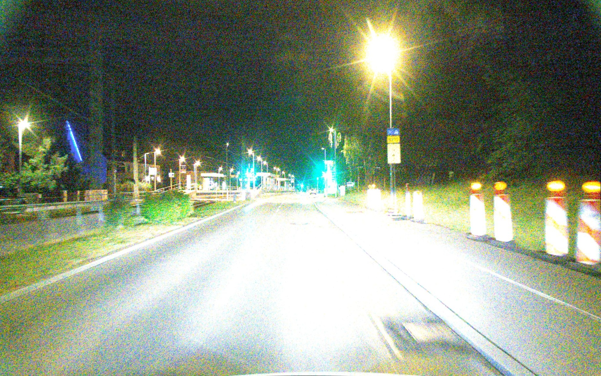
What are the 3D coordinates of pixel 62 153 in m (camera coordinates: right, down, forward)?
(-22.03, -2.69, 45.86)

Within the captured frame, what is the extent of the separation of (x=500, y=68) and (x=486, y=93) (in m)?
8.21

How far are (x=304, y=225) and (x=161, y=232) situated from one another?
21.9 ft

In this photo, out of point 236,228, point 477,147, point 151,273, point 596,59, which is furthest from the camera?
point 477,147

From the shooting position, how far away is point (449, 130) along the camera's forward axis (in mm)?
42956

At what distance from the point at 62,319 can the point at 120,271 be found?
3.32m

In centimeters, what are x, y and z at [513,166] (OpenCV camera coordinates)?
(892, -75, 2162)

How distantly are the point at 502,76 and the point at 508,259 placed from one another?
55.7 feet

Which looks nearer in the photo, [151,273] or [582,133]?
[151,273]

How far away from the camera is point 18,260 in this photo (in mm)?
9529

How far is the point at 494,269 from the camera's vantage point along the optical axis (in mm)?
8954

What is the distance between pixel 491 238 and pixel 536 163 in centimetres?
1411

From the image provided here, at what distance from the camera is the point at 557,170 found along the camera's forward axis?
22939 mm

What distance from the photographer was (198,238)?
15.2 metres

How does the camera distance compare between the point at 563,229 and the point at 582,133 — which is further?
the point at 582,133

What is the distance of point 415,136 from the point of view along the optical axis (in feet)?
149

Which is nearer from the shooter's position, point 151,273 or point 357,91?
point 151,273

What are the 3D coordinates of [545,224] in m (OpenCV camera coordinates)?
(4.57, 0.72, 9.62)

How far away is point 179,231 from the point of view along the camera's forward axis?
54.1ft

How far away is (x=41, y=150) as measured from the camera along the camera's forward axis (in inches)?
1661

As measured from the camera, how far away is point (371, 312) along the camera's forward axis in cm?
642

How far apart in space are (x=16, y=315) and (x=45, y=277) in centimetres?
219

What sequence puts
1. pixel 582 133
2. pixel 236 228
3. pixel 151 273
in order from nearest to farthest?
pixel 151 273, pixel 236 228, pixel 582 133
